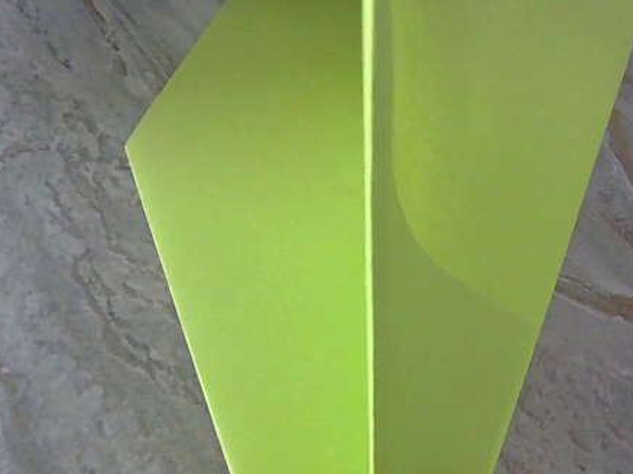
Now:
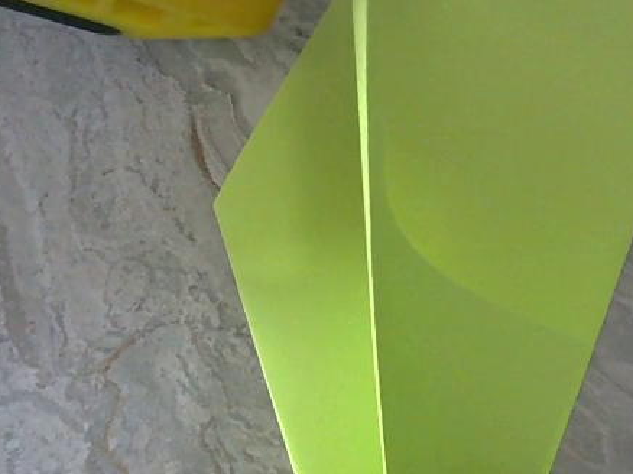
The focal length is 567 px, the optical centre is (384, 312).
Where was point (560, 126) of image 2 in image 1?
[460, 8]
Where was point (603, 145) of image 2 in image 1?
[498, 31]
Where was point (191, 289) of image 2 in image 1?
[65, 117]
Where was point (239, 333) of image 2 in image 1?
[123, 166]
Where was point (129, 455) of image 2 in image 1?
out of view
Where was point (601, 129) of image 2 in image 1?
[497, 17]
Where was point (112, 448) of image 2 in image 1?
out of view
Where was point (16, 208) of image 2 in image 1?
out of view
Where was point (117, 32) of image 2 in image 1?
out of view
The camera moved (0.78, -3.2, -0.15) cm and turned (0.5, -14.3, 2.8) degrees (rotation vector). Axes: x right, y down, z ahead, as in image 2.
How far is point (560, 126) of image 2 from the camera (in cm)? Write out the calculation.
Match in image 1: (460, 8)
Lens distortion: small
Corrected for the turn = (460, 8) rotated by (-0.5, 14.3, -2.8) degrees = (595, -12)
Shift in y = -12 - 126 = -138 px
Pixels from centre = -12 - 312 = -324 px
Depth = (focal length · move down - pixels from centre · move ahead) / shift = (567 · (-3.2) - (-324) · (-0.15)) / (-138) = (-1814.4 - 48.6) / (-138) = -1863 / (-138) = 13.5 cm
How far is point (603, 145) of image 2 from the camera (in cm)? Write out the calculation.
Match in image 1: (498, 31)
Lens distortion: small
Corrected for the turn = (498, 31) rotated by (-0.5, 14.3, -2.8) degrees = (640, 5)
Shift in y = 5 - 145 = -140 px
Pixels from centre = 5 - 312 = -307 px
Depth = (focal length · move down - pixels from centre · move ahead) / shift = (567 · (-3.2) - (-307) · (-0.15)) / (-140) = (-1814.4 - 46.05) / (-140) = -1860.45 / (-140) = 13.3 cm
